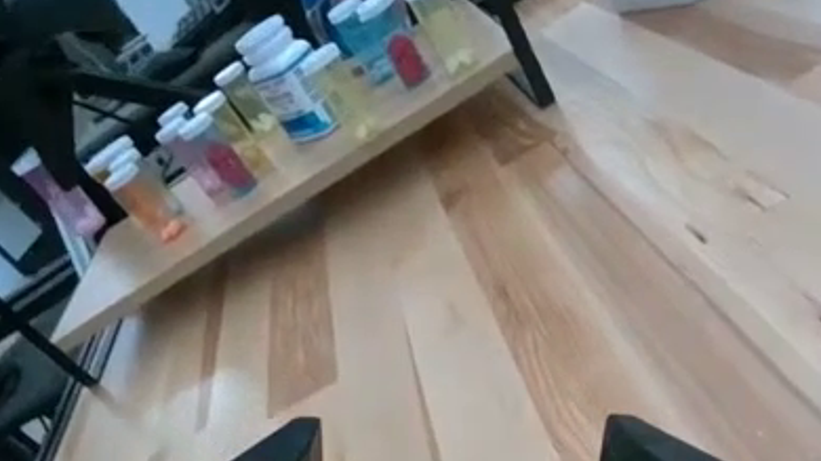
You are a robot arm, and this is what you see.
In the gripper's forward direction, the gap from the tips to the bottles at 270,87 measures 17 in.
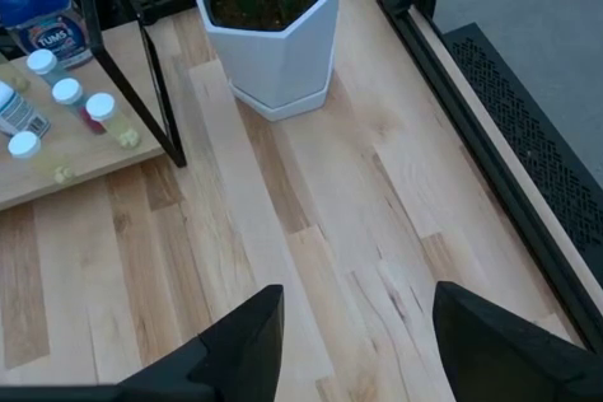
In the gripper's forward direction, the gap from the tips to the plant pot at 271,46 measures 12 in.
